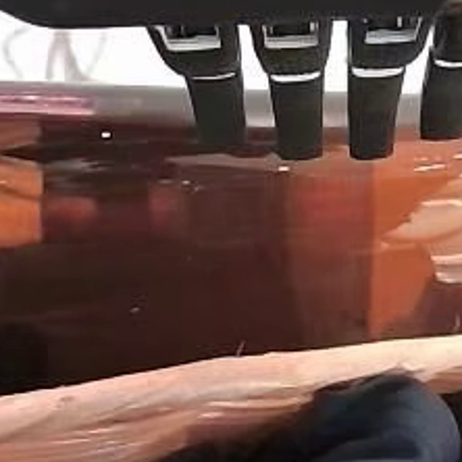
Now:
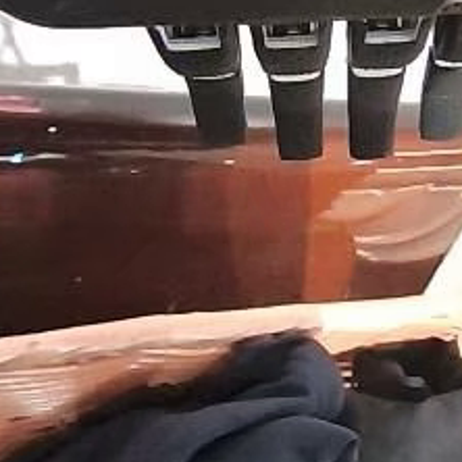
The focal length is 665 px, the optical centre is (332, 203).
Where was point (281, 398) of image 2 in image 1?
[383, 460]
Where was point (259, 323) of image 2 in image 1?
[349, 365]
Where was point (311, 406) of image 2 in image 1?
out of view
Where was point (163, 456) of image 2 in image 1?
out of view
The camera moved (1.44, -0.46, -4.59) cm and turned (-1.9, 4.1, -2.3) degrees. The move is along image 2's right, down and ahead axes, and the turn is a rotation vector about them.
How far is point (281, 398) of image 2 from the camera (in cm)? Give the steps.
Same point in image 1: (383, 460)
Lens distortion: small
With the camera's turn undone = (383, 460) rotated by (1.9, -4.1, 2.3) degrees = (325, 435)
Shift in x = 325 - 281 = 44 px
Pixels from centre = 325 - 332 = -7 px
Depth = (focal length * move right - pixels from centre * move ahead) / shift = (665 * 1.44 - (-7) * (-4.59)) / 44 = (957.6 - 32.13) / 44 = 925.47 / 44 = 21.0 cm
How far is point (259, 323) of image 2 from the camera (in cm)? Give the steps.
Same point in image 1: (349, 365)
Lens distortion: small
With the camera's turn undone = (349, 365) rotated by (1.9, -4.1, 2.3) degrees = (295, 342)
Shift in x = 295 - 259 = 36 px
Pixels from centre = 295 - 332 = -37 px
Depth = (focal length * move right - pixels from centre * move ahead) / shift = (665 * 1.44 - (-37) * (-4.59)) / 36 = (957.6 - 169.83) / 36 = 787.77 / 36 = 21.9 cm
